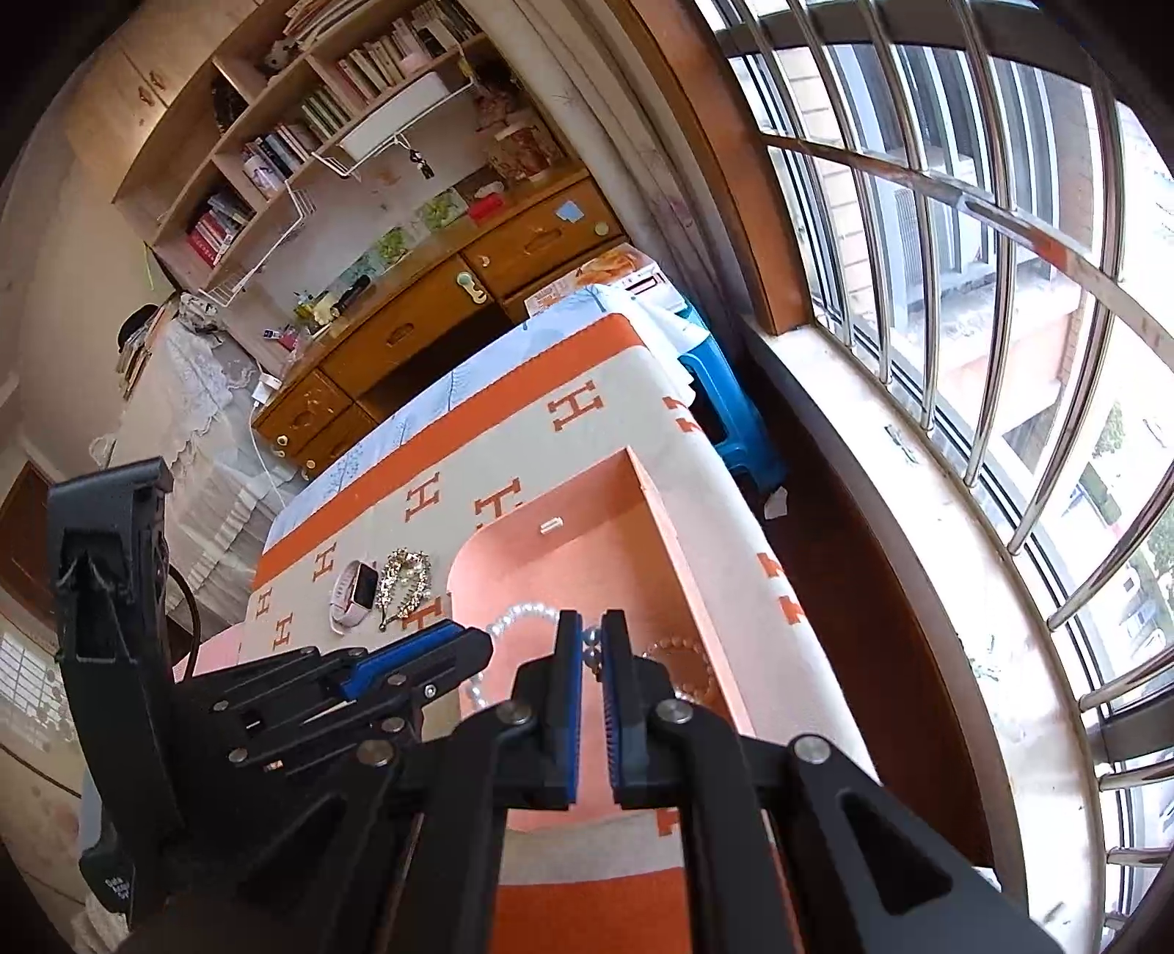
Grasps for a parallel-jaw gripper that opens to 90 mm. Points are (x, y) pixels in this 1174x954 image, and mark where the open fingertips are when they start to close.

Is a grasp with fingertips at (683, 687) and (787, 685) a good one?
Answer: Yes

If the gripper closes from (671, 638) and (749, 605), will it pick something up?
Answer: Yes

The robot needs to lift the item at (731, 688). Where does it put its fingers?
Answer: [[683, 633], [735, 608]]

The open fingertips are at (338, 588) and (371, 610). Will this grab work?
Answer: Yes

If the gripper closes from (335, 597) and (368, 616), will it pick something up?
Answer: Yes

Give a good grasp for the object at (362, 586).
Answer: [[339, 635], [366, 556]]

